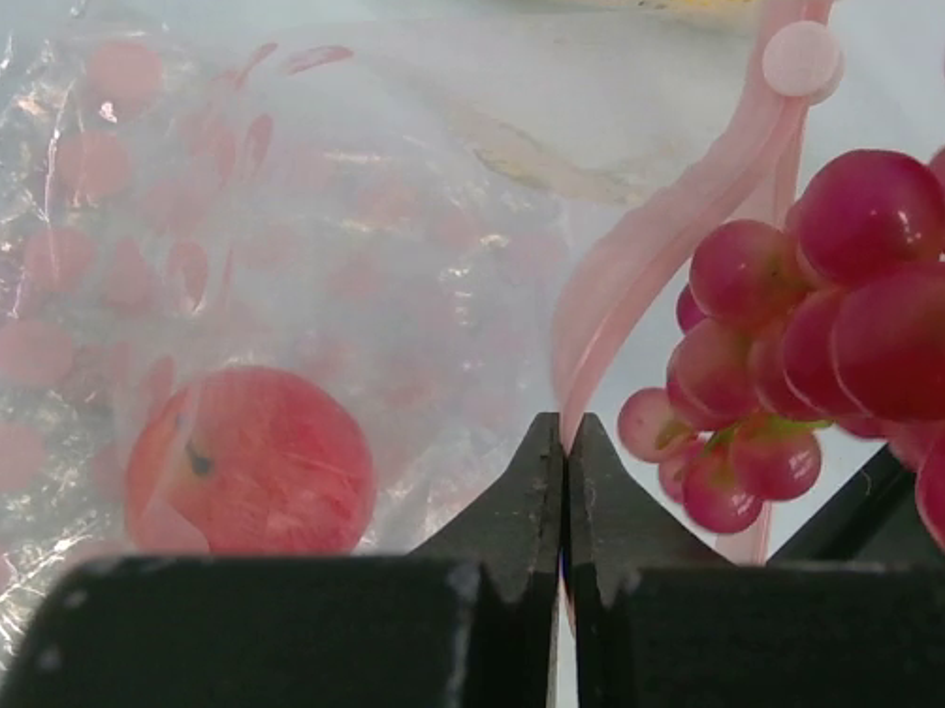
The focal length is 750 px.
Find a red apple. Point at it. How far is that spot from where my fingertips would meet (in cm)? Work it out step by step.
Where the fingertips would meet: at (563, 416), depth ~ 14.9 cm
Red apple: at (249, 460), depth ~ 29.6 cm
Ahead = object depth - fingertip depth = 29.6 - 14.9 = 14.7 cm
Right of the fingertips ~ -12.6 cm
Down from the fingertips ~ 3.6 cm
Straight-line distance = sqrt(ahead**2 + right**2 + down**2) = sqrt(14.7**2 + (-12.6)**2 + 3.6**2) = 19.7 cm
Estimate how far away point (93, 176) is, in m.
0.310
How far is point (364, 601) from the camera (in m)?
0.036
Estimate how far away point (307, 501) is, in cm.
29.9
